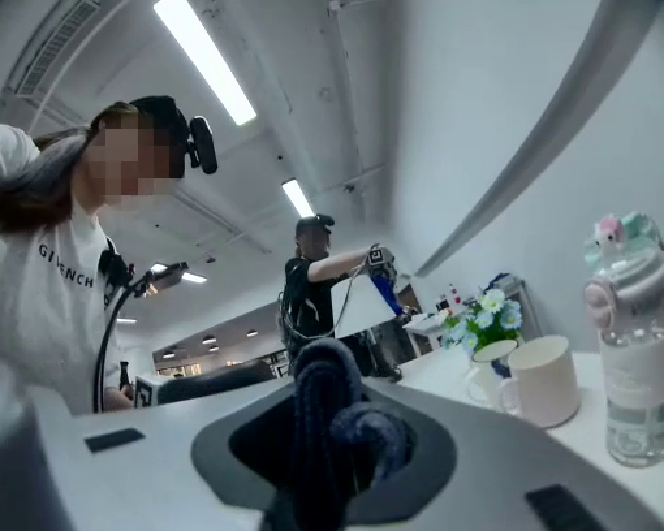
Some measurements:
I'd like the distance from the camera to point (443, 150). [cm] Close to 161.6 cm.
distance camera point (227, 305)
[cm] Depth: 467.7 cm.
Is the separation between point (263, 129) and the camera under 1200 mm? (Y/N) N
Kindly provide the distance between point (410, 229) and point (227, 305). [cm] Somewhere around 464.5 cm.
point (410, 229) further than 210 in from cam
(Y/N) N
